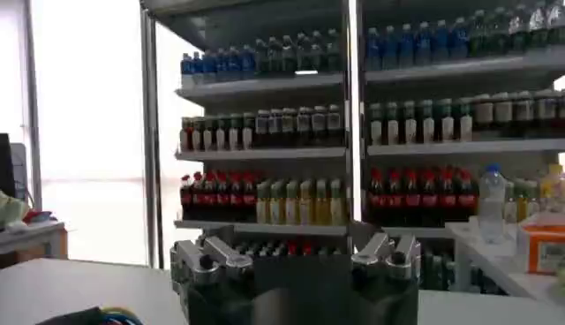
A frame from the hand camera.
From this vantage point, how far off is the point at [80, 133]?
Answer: Looks like 251.2 cm.
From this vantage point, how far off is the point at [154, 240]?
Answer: Looks like 230.6 cm.
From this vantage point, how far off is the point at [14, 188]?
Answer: Looks like 138.0 cm.
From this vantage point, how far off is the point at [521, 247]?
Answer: Looks like 65.8 cm.
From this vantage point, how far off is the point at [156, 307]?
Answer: Looks like 52.3 cm.
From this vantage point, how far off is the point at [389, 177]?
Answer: Looks like 131.7 cm.
